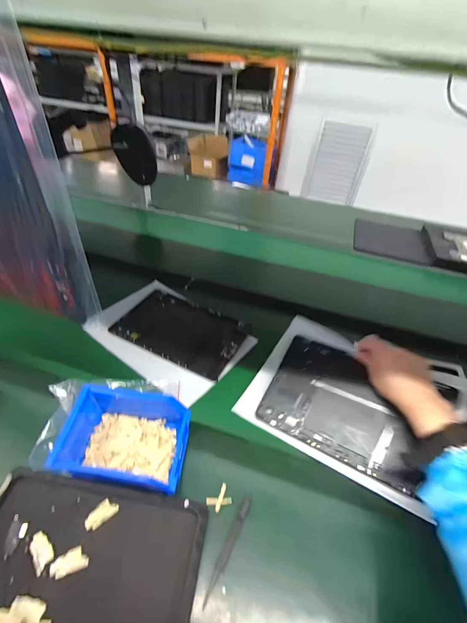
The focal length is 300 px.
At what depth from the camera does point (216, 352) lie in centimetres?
55.0

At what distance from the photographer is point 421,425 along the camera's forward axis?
35.2cm

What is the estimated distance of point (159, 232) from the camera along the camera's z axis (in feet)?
4.227

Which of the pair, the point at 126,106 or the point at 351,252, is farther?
the point at 351,252

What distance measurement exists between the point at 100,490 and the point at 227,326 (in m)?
0.353

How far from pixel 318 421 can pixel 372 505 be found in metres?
0.118

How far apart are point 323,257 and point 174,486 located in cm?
104.0

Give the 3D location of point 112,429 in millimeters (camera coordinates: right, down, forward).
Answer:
(-168, 164, 403)

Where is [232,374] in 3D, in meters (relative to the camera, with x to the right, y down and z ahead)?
(-0.002, 0.111, 0.520)

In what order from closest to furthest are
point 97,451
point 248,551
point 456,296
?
1. point 248,551
2. point 97,451
3. point 456,296

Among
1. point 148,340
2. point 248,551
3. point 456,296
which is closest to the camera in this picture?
point 248,551

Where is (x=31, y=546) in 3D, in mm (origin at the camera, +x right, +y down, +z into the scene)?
(-220, 256, 303)

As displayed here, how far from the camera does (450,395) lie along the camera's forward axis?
41.2cm

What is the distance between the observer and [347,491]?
36.1 centimetres

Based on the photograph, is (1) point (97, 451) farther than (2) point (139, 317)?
No

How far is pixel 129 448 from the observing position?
380 millimetres

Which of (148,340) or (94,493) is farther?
(148,340)

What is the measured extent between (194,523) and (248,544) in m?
0.068

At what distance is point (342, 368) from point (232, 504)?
252mm

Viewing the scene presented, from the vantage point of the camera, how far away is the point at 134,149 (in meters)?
0.954

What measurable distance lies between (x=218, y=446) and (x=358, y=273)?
929 mm

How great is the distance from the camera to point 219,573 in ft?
1.008

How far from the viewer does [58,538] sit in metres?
0.309
